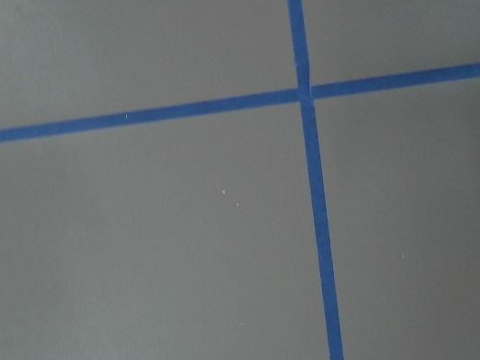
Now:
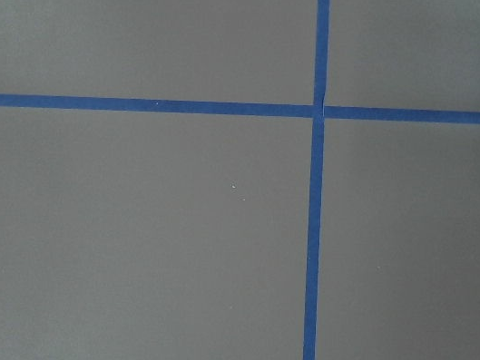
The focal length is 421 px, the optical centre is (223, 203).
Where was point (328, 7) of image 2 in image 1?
out of view
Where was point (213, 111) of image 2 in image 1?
[189, 114]
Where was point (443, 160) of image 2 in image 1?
[458, 123]
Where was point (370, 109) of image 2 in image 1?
[363, 80]
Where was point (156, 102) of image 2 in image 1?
[126, 115]
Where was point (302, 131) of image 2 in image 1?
[290, 119]
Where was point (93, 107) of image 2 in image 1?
[61, 132]
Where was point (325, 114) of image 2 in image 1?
[313, 95]
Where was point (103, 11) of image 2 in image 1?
[55, 27]
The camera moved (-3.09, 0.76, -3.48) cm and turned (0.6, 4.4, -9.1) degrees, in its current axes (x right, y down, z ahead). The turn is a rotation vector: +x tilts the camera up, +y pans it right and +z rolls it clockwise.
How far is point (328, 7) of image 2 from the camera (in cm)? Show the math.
In image 1: out of view, so can't triangulate
Estimated depth ≈ 34.2 cm
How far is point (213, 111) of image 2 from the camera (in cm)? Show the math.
In image 1: (189, 114)
Lens distortion: small
Corrected for the turn = (189, 114) rotated by (-0.6, -4.4, 9.1) degrees = (171, 111)
Parallax in x = 171 − 213 = -42 px
Pixels from centre = 171 − 223 = -52 px
Depth = (focal length × move right − pixels from centre × move ahead) / parallax = (421 × (-3.09) − (-52) × (-3.48)) / (-42) = (-1300.89 − 180.96) / (-42) = -1481.85 / (-42) = 35.3 cm
